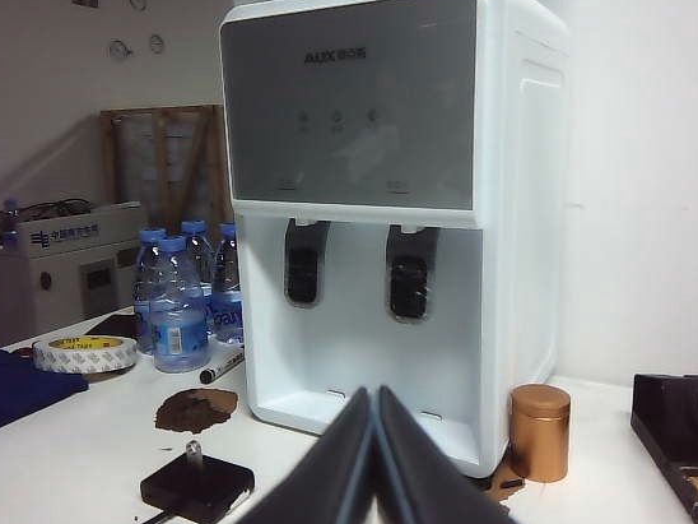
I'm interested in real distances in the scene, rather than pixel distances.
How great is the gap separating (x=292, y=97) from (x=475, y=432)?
0.313 meters

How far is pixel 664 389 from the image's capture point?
470 mm

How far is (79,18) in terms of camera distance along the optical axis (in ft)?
7.381

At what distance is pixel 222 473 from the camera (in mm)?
455

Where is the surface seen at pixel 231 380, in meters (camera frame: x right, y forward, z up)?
(-0.136, 0.678, -0.137)

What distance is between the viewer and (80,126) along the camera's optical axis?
7.425 feet

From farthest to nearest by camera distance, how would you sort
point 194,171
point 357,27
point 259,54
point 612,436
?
point 194,171 > point 612,436 > point 259,54 > point 357,27

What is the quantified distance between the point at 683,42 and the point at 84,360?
70.3cm

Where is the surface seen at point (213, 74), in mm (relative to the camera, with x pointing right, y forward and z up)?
(-646, 2766, 893)

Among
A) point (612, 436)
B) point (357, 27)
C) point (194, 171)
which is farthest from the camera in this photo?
point (194, 171)

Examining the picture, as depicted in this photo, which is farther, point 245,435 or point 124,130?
point 124,130

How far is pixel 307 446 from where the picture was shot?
526mm

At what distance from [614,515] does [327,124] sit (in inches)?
14.26

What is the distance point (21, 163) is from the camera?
2089mm

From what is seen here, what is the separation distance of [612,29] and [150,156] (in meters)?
1.963

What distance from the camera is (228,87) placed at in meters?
0.495

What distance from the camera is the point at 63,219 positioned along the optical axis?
1.797 m

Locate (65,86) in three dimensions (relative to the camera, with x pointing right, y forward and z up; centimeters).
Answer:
(-106.9, 220.9, 66.4)

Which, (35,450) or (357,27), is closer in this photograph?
(357,27)

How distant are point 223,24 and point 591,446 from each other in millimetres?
484

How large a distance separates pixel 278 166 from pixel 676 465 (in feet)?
1.313

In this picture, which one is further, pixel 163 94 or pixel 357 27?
pixel 163 94

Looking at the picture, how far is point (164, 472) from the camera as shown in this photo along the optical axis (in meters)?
0.460
